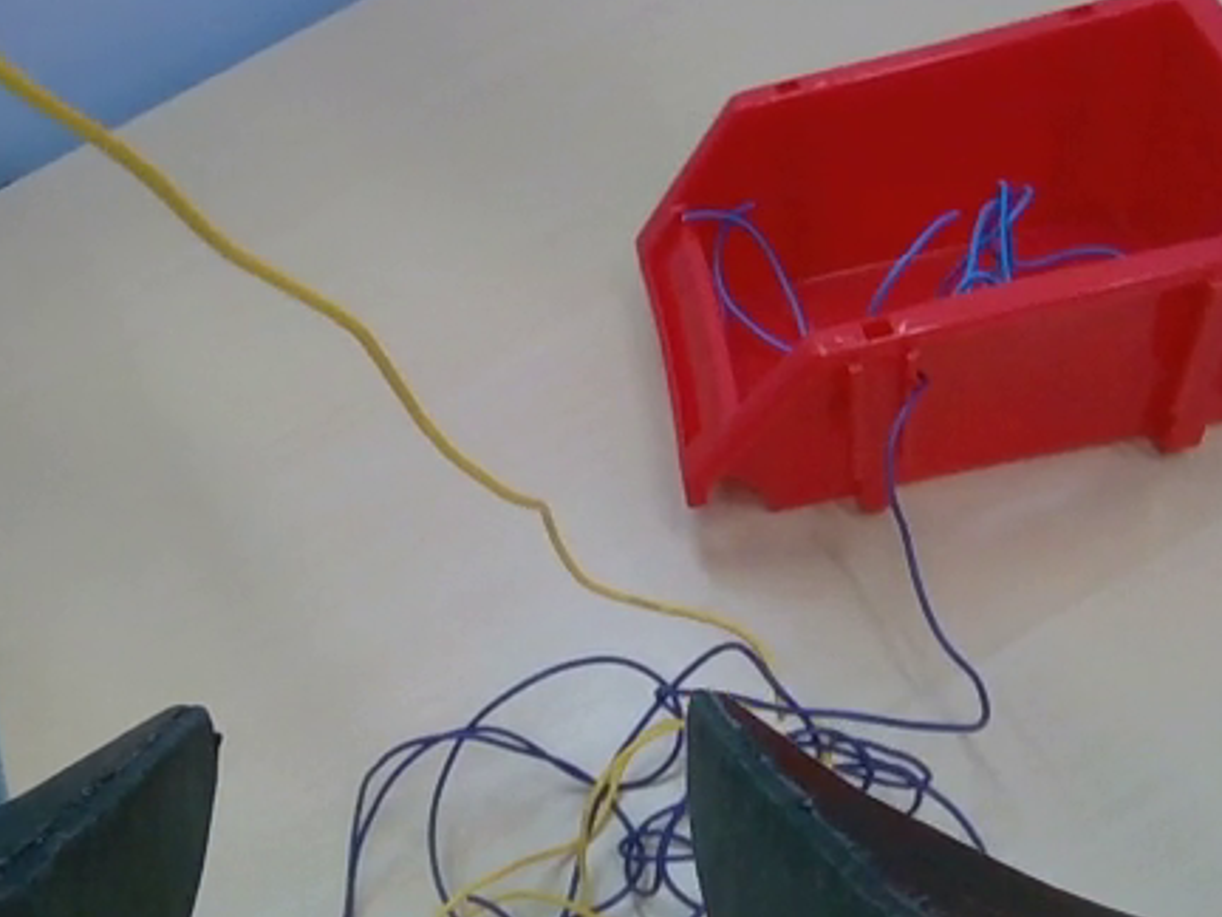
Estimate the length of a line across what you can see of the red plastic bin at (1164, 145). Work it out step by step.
True size ≈ 13.1 cm
Edges: (956, 40), (1061, 449)
Apparent size = √((1061 - 956)² + (449 - 40)²) = 422 px
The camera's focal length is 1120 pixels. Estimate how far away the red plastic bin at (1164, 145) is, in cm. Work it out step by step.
Distance from the camera = focal length · true size / apparent size = 1120 · 13.1 / 422 = 34.8 cm
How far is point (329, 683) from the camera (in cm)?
36.6
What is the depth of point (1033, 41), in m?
0.338
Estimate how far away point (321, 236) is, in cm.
50.4
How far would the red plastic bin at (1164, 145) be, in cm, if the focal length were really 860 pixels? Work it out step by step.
Distance from the camera = focal length · true size / apparent size = 860 · 13.1 / 422 = 26.7 cm
